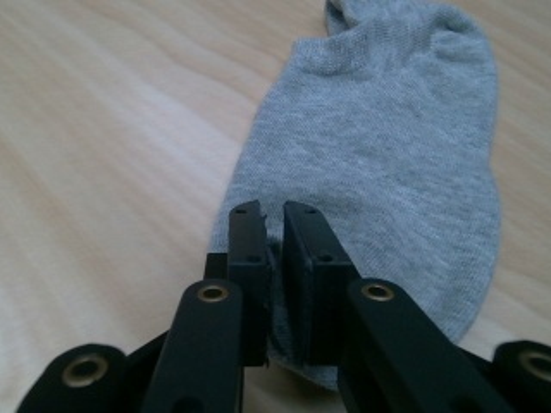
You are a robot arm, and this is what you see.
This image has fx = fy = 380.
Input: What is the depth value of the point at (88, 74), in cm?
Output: Maybe 13.9 cm.
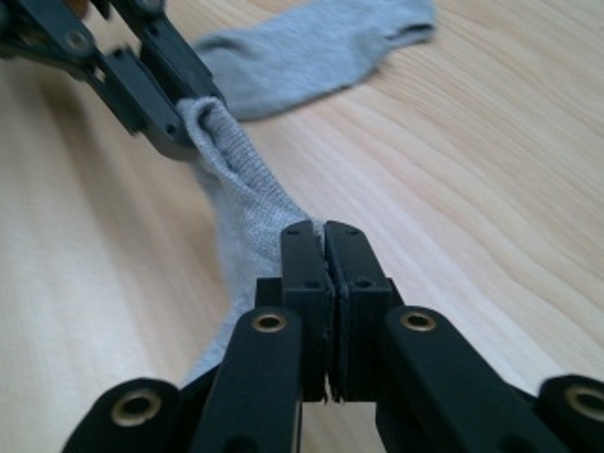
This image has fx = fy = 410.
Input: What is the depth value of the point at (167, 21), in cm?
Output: Maybe 13.7 cm.
